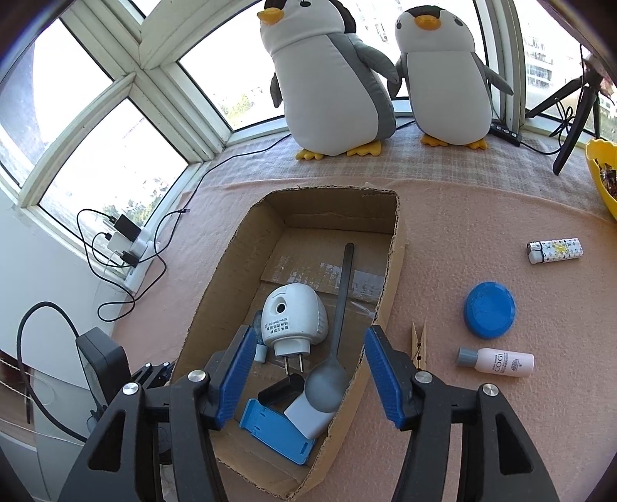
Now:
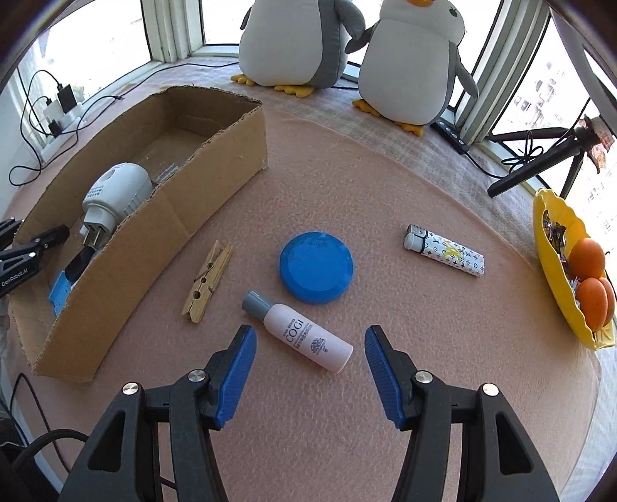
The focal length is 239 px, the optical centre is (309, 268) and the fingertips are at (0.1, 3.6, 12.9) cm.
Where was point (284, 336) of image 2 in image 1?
[493, 369]
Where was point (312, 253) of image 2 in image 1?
[487, 302]
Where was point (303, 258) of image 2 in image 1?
[483, 309]
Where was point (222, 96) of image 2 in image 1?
[343, 192]
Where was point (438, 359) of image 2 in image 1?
[577, 334]
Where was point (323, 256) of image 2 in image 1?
[493, 301]
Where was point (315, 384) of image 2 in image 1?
[514, 391]
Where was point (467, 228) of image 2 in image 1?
[558, 219]
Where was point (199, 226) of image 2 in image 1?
[388, 317]
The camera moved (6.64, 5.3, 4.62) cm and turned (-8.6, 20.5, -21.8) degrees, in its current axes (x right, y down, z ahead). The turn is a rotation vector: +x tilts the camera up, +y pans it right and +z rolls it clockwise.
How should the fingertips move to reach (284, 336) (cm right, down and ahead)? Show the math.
In image 1: (493, 369)
Lens distortion: too large to triangulate
Depth ~ 13.3 cm
Right of the camera = (x - centre x) * depth / focal length = (284 - 309) * 13.3 / 239 = -1.4 cm
Down from the camera = (y - centre y) * depth / focal length = (336 - 268) * 13.3 / 239 = 3.8 cm
From the fingertips = (right, down, depth) - fingertips = (-1.4, 3.8, 13.3) - (0.1, 3.6, 12.9) = (-1.5, 0.2, 0.4) cm
Between the fingers? yes
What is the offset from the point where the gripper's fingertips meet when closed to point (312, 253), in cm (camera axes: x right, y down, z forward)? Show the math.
In image 1: (487, 302)
Lens distortion: too large to triangulate
Depth ~ 15.9 cm
Right of the camera = (x - centre x) * depth / focal length = (312 - 309) * 15.9 / 239 = 0.2 cm
Down from the camera = (y - centre y) * depth / focal length = (253 - 268) * 15.9 / 239 = -1.0 cm
From the fingertips = (right, down, depth) - fingertips = (0.2, -1.0, 15.9) - (0.1, 3.6, 12.9) = (0.1, -4.6, 3.0) cm
Between the fingers? no
